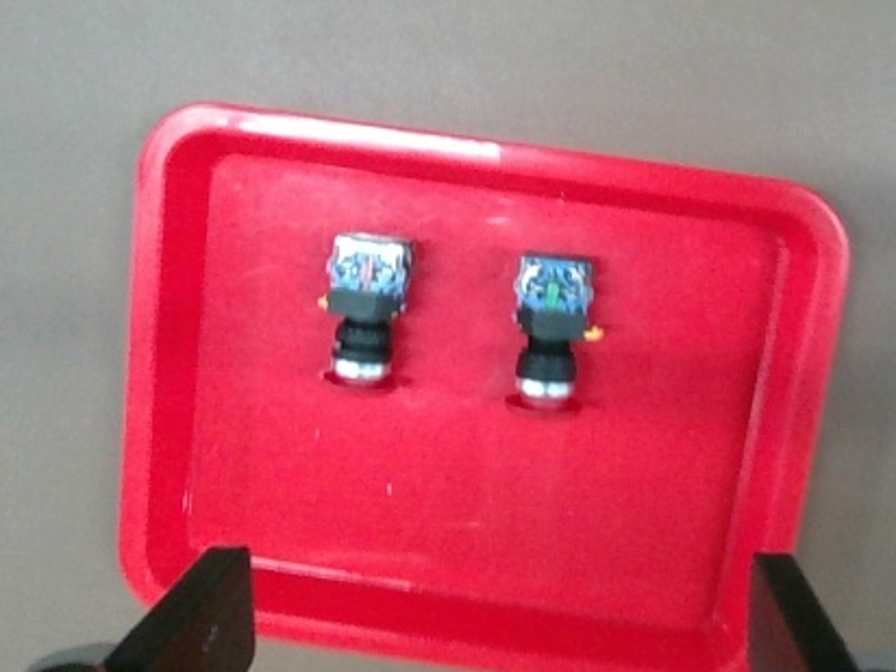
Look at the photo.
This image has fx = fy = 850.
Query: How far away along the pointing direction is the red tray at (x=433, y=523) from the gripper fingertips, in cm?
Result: Along where the gripper points, the separation between its tips and the red tray at (x=433, y=523) is 27.4 cm.
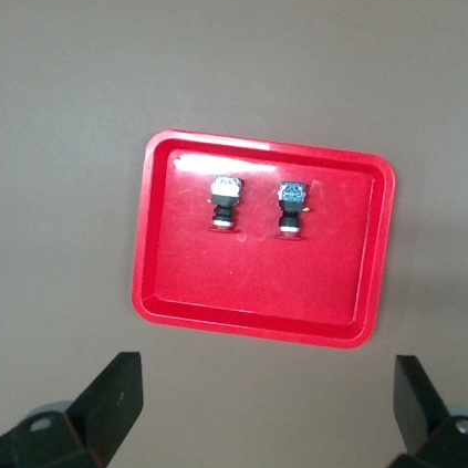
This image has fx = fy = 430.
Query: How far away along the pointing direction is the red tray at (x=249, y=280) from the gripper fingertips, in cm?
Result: Along where the gripper points, the separation between its tips and the red tray at (x=249, y=280) is 44.0 cm.
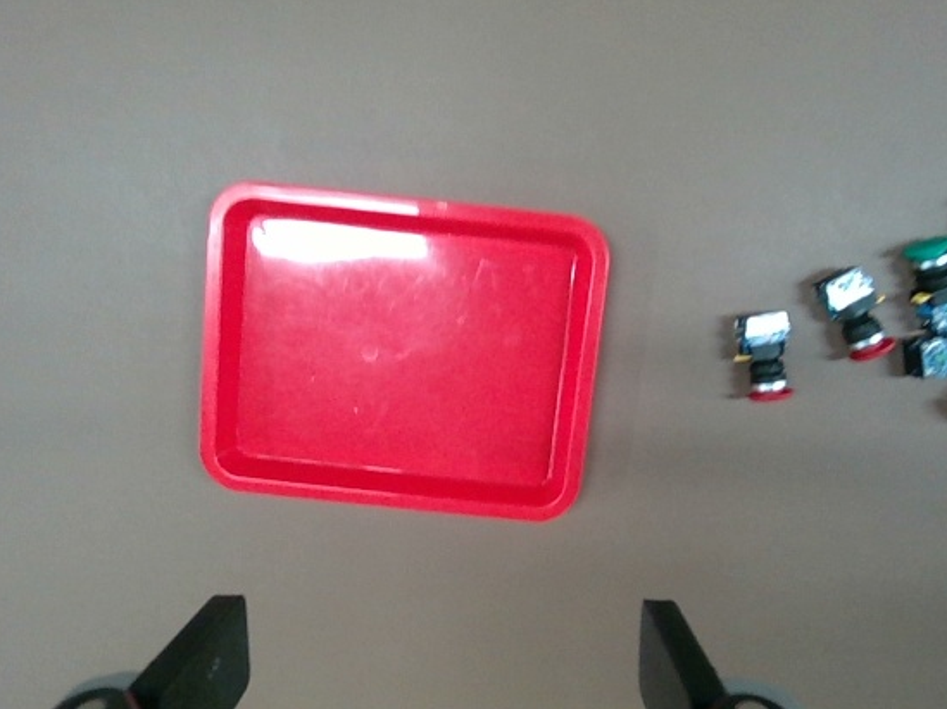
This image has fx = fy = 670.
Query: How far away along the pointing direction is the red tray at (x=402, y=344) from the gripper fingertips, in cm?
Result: Along where the gripper points, the separation between its tips and the red tray at (x=402, y=344) is 43.7 cm.
